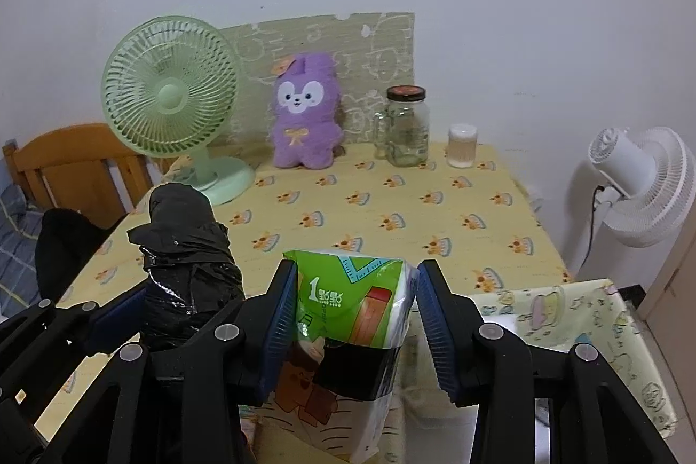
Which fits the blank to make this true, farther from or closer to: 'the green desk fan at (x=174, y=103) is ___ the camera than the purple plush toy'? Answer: closer to
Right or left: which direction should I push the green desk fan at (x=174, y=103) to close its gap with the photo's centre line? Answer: right
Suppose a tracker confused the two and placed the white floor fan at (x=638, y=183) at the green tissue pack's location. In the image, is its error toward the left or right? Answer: left
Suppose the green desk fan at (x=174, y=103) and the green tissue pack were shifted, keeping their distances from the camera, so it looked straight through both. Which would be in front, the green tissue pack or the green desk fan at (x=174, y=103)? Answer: the green tissue pack
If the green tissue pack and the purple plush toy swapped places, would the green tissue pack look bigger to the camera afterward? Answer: no
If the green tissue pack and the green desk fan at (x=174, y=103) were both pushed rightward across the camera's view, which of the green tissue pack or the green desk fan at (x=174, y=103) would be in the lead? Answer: the green tissue pack
